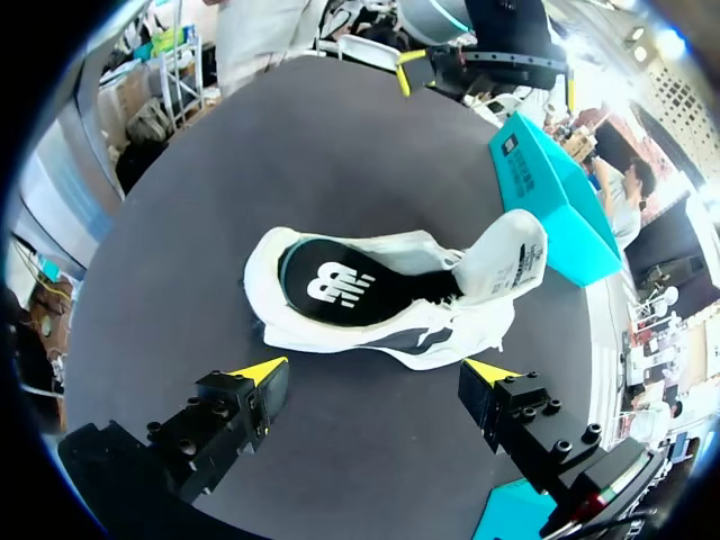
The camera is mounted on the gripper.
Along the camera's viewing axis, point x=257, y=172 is 0.28 metres out.
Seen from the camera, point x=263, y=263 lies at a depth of 0.13 metres.
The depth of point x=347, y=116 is 0.39 metres.
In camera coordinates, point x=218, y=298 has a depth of 0.21 metres.
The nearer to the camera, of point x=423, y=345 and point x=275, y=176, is point x=423, y=345.
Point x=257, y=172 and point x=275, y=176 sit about 0.03 metres from each other.
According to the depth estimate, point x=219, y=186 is 0.25 metres from the camera.
